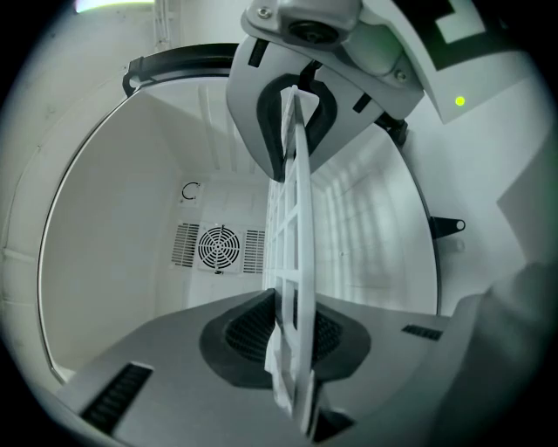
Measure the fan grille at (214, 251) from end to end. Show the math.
Actual span ~ 8.6 cm
Edges: (203, 263), (233, 233)
Span in pixels = sqrt((233 - 203)**2 + (263 - 233)**2) = 42 px
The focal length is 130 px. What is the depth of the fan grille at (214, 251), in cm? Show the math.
Distance from the camera = focal length * actual span / span in pixels = 130 * 8.6 / 42 = 26.6 cm
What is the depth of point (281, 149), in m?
0.103
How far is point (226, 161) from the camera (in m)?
0.268
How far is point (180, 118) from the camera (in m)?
0.153
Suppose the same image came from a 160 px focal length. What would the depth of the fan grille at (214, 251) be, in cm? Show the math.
Distance from the camera = focal length * actual span / span in pixels = 160 * 8.6 / 42 = 32.8 cm
